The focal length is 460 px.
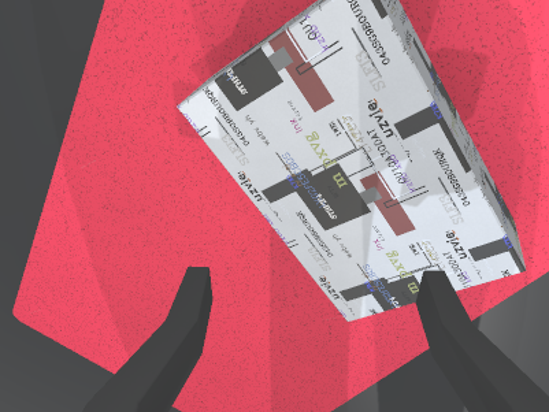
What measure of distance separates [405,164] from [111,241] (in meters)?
0.20

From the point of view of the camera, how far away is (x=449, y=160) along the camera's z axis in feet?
0.55

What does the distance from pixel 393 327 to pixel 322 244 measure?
104 millimetres

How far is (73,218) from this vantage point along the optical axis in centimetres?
30.1

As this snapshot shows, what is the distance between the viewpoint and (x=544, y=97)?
7.15 inches

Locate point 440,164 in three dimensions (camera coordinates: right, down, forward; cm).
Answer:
(6.2, -1.5, 17.1)

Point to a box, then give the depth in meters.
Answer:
(358, 152), 0.177 meters

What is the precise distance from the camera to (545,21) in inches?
6.59

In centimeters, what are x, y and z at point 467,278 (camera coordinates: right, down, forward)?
(8.4, 3.2, 19.6)

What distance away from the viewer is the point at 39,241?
0.32 m

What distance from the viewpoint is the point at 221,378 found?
36.0 cm

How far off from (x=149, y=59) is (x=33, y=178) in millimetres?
124

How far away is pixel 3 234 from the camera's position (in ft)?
1.09

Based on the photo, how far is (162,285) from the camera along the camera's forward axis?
31.5cm
